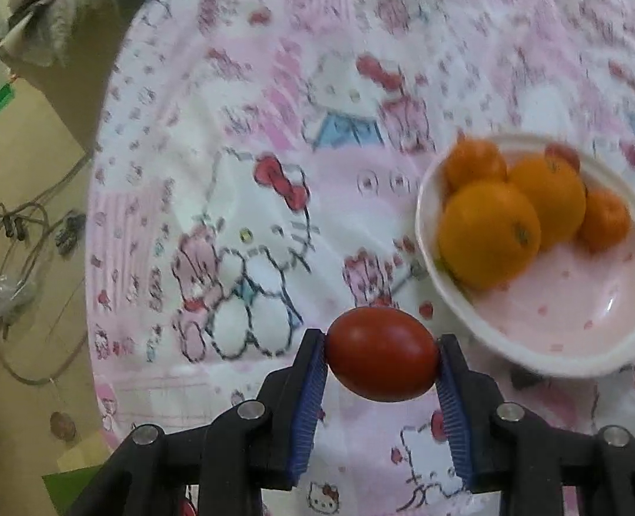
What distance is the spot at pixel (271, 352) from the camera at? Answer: 18.9 cm
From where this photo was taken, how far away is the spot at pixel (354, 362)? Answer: 10.9 cm
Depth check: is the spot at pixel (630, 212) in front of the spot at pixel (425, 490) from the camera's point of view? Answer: nope
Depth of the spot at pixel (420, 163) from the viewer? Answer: 25.4 cm
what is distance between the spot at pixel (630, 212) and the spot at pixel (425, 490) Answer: 25.3 cm
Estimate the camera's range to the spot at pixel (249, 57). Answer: 30.6 cm
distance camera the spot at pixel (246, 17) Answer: 33.3 cm
